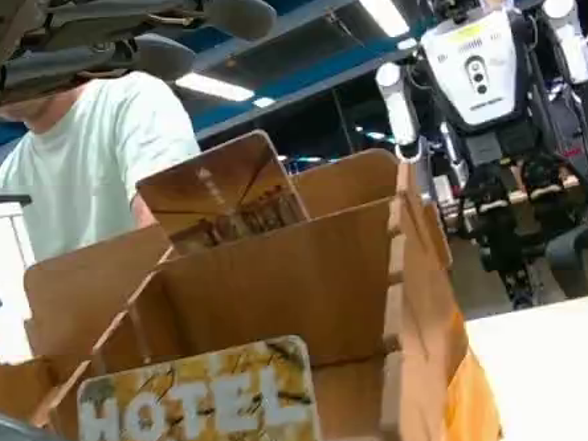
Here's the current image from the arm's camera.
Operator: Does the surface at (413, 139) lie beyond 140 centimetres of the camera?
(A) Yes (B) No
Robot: (A) Yes
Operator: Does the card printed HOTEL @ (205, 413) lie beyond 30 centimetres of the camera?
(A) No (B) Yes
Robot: (A) No
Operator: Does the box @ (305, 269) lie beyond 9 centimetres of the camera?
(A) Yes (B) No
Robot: (A) Yes
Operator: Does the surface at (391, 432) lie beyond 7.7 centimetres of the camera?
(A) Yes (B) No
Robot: (A) Yes
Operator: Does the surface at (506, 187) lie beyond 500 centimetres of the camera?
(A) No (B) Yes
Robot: (A) No
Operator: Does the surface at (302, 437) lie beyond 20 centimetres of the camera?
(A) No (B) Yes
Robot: (A) No
